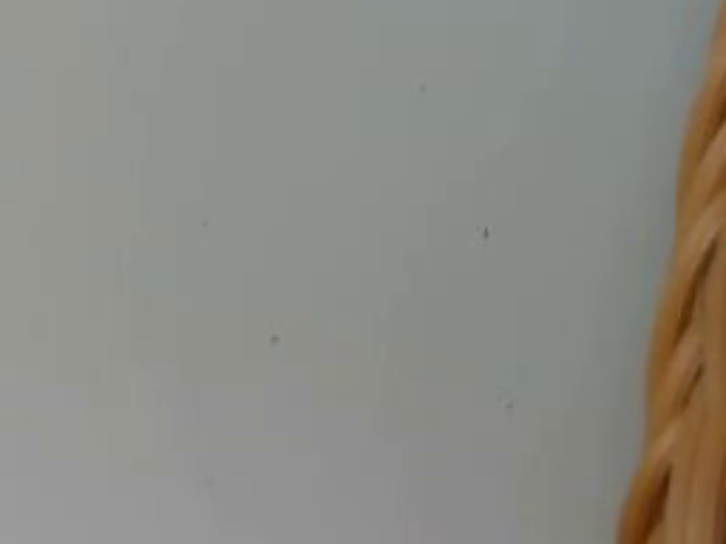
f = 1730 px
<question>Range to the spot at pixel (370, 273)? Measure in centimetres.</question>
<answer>27.3 cm</answer>
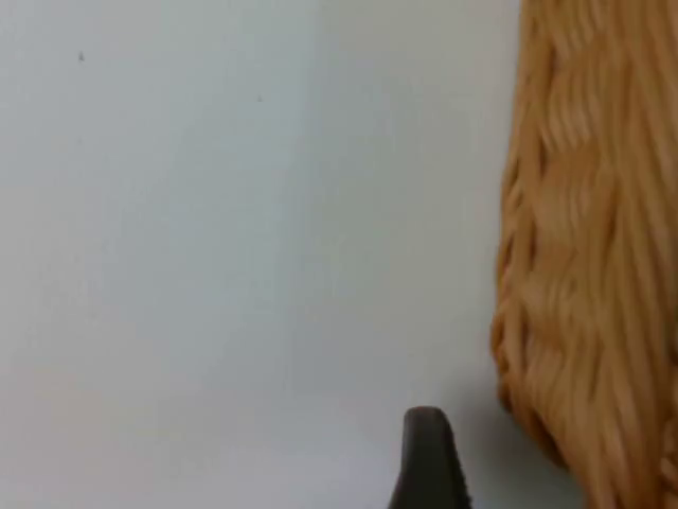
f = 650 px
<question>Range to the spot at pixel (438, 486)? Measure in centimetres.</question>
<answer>8.8 cm</answer>
